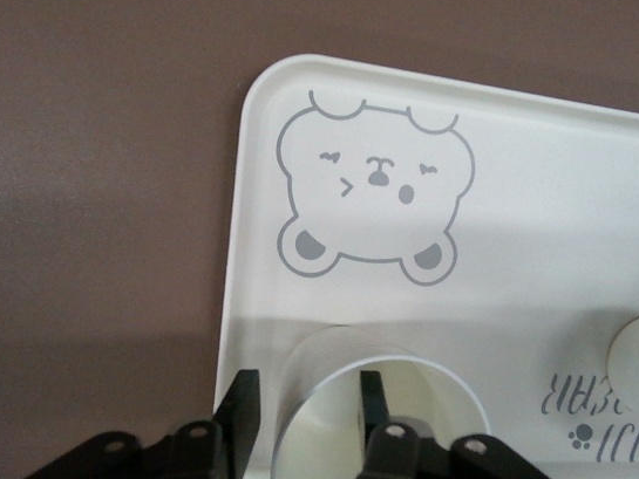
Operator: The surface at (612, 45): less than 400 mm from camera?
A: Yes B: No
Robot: A
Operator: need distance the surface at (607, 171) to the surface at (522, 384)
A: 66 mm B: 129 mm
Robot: B
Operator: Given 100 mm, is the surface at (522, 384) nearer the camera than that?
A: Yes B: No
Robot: B
